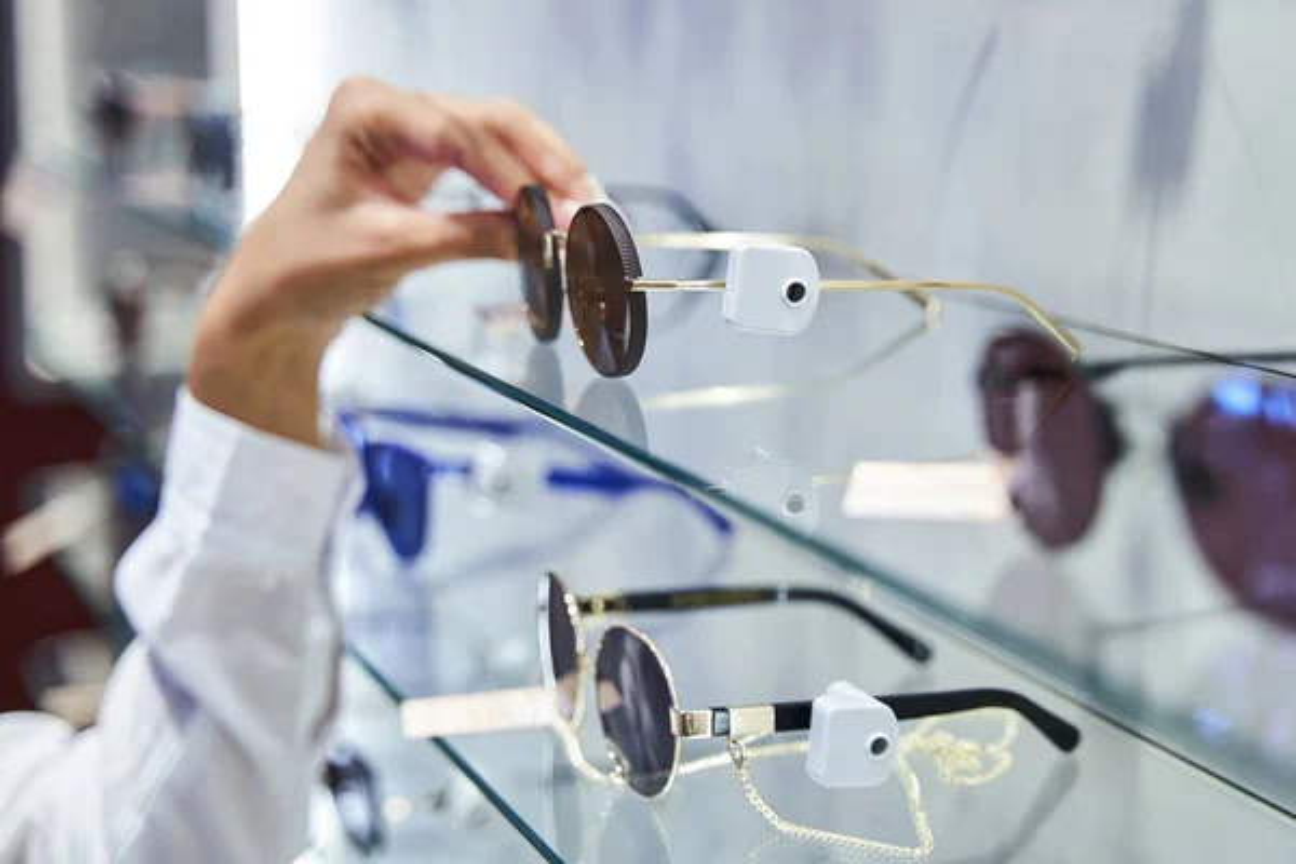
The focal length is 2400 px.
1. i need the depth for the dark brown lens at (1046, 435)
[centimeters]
It's roughly 67.2 cm from the lens.
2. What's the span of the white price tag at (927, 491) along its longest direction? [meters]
It measures roughly 0.044 m.
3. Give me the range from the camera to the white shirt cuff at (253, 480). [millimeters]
872 mm from the camera.
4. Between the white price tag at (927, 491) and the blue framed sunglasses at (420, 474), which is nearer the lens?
Closer: the white price tag
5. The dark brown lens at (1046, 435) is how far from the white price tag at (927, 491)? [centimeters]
About 4.1 cm, straight-line.
